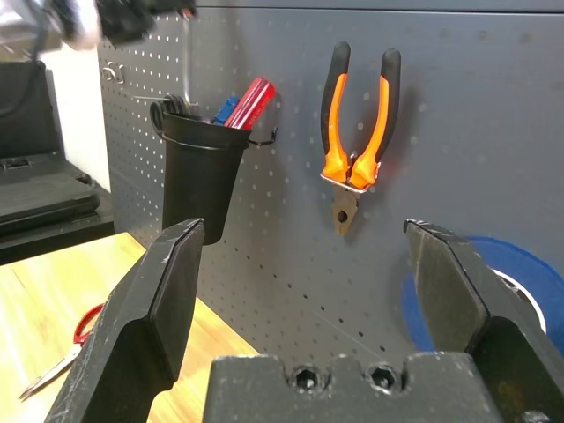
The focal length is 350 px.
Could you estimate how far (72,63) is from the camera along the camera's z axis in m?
1.149

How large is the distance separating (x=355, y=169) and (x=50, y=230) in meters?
0.912

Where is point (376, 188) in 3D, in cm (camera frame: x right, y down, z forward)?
(8.3, -1.8, 29.8)

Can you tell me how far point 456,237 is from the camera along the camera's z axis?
4.13 inches

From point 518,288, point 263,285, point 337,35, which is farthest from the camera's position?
point 263,285

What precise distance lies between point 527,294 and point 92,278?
601 millimetres

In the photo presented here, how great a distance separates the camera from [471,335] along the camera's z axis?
0.082m

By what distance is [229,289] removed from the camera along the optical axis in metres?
0.493

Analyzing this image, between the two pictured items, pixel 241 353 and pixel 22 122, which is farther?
pixel 22 122

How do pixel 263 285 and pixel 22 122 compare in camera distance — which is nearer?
pixel 263 285

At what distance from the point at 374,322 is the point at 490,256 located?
129 mm

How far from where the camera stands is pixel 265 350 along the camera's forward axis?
460mm

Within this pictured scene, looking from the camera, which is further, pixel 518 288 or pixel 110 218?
pixel 110 218

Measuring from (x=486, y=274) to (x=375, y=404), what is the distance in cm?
5.4

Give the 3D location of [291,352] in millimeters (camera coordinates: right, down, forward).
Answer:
(14, 174, 423)

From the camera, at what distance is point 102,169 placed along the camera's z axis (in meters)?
1.167

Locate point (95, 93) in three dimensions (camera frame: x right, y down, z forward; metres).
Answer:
(-0.569, -0.356, 1.073)

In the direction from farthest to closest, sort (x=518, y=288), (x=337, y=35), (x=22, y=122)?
1. (x=22, y=122)
2. (x=337, y=35)
3. (x=518, y=288)

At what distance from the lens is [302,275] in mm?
383

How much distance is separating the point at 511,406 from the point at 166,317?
79mm

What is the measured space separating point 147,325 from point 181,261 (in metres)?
0.026

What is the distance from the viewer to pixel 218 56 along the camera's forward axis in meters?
0.407

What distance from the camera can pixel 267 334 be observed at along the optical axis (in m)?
0.451
